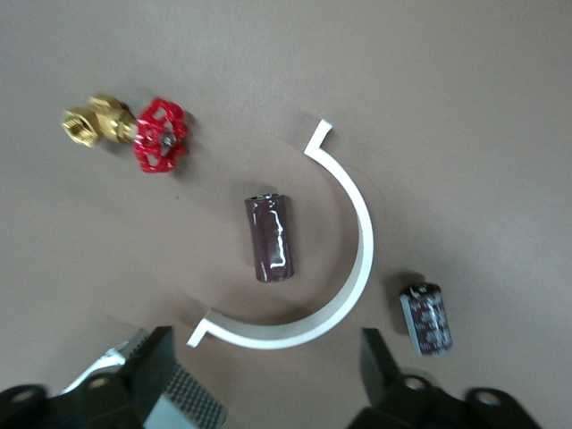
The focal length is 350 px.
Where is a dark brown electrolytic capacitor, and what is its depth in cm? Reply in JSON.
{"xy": [264, 209], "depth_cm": 24.8}
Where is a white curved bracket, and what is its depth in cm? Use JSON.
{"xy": [292, 334], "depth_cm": 26.8}
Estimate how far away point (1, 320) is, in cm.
30.3
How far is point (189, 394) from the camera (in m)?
0.29
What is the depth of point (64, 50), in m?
0.26
